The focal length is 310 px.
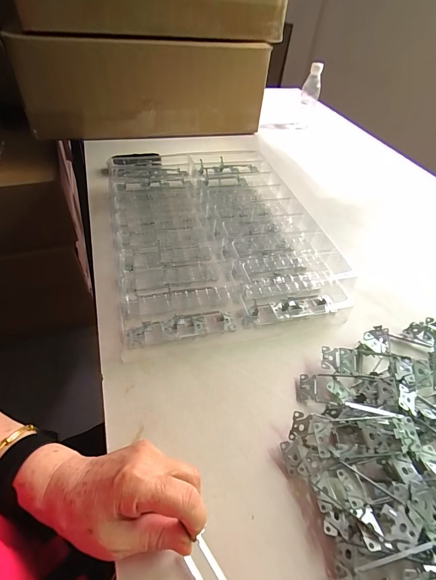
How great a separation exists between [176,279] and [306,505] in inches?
13.20

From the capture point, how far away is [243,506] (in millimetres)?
300

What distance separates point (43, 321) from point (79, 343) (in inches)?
6.05

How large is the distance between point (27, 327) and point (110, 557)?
1.09m

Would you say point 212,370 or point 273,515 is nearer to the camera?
point 273,515

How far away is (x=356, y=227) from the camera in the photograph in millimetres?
639

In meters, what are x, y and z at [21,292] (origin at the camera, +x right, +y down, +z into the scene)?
(-0.687, 0.009, 1.075)

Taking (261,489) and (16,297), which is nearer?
(261,489)

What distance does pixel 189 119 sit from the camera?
871 millimetres

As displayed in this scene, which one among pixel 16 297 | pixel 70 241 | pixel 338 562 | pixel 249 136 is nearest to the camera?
pixel 338 562

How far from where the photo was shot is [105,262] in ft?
1.71

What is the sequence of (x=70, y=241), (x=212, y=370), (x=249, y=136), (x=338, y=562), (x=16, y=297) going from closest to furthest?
(x=338, y=562), (x=212, y=370), (x=249, y=136), (x=70, y=241), (x=16, y=297)

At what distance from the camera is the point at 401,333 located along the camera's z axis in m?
0.46

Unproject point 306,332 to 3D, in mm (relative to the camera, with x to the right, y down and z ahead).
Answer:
(130, 63, 451)

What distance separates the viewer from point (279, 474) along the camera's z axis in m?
0.32

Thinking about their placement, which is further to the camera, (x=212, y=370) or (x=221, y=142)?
(x=221, y=142)

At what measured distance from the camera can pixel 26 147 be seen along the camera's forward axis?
88.5 cm

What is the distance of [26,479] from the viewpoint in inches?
10.28

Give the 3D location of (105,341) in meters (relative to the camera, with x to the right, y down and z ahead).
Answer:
(-0.151, 0.069, 0.412)

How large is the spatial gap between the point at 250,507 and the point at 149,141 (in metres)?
0.87

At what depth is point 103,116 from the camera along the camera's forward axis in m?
0.82

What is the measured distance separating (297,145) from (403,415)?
0.91m

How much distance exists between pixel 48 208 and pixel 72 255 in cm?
17.1
